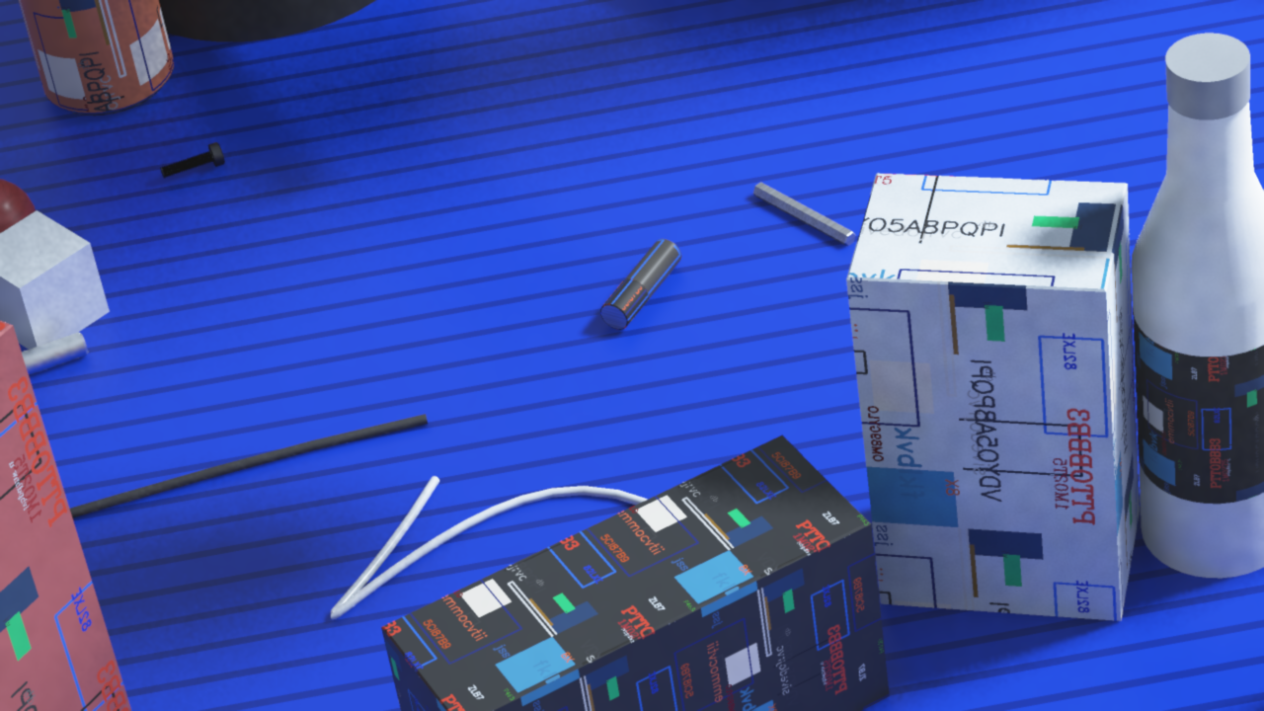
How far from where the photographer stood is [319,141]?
166.8 centimetres

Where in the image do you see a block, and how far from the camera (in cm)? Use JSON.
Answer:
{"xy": [47, 281], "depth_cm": 155.1}

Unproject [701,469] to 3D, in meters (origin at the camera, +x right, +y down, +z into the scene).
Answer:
(0.029, 0.048, 1.452)

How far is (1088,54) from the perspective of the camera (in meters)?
1.645

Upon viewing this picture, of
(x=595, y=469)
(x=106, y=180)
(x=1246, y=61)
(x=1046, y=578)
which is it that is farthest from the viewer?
(x=106, y=180)

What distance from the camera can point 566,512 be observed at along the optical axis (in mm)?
1442

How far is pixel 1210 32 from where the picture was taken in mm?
1647

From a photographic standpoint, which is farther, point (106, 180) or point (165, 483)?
point (106, 180)

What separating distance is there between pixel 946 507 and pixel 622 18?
18.20 inches

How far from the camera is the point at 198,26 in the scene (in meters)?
1.741

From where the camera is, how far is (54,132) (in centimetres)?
170.1

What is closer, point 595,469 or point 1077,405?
point 1077,405

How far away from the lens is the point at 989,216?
4.222ft

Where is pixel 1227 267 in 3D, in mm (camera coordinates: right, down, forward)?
(220, -33, 1272)

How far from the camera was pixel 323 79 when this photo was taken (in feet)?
5.602

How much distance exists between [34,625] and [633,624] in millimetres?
235

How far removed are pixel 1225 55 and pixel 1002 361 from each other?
13.9cm

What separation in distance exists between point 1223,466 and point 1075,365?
9.3cm
